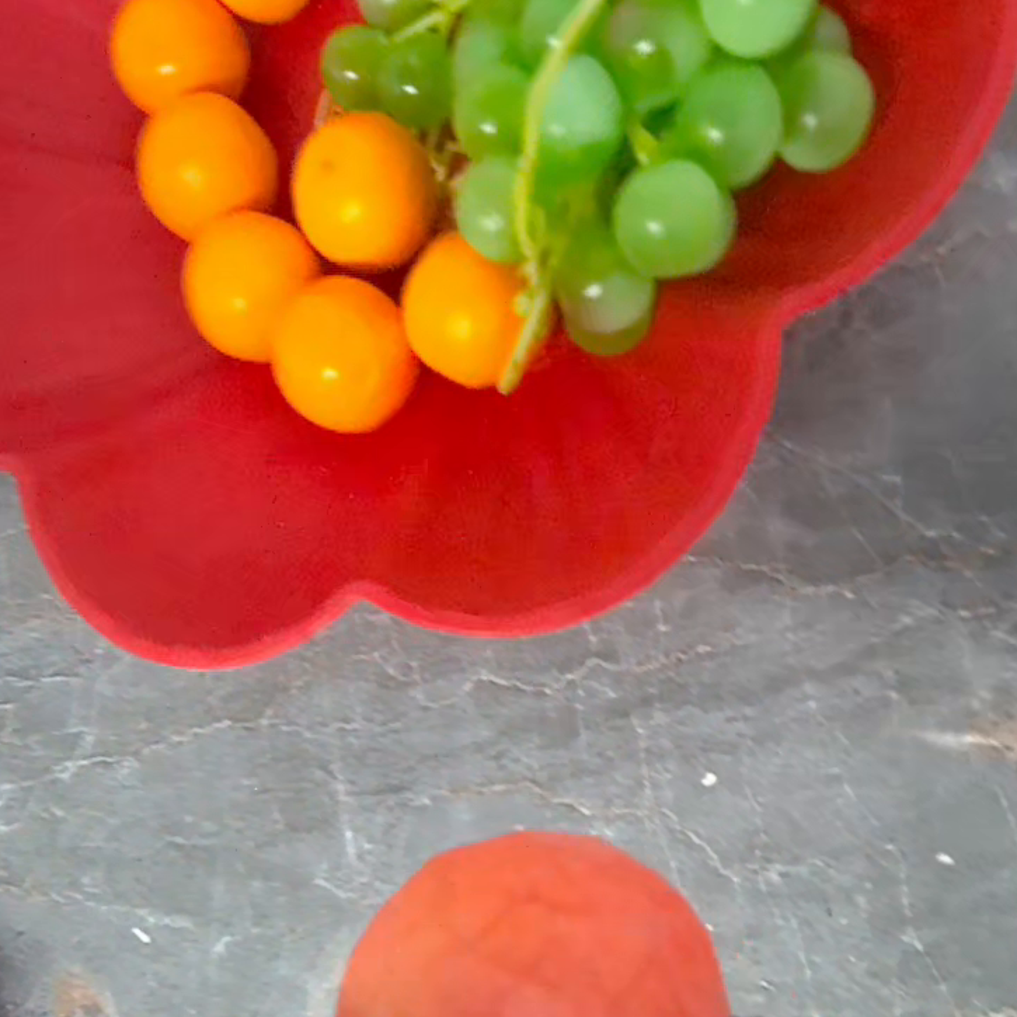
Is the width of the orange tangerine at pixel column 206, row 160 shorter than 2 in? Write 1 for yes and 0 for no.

1

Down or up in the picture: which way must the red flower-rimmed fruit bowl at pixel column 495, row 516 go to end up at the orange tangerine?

up

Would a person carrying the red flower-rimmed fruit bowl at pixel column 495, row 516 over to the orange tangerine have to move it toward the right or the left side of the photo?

left

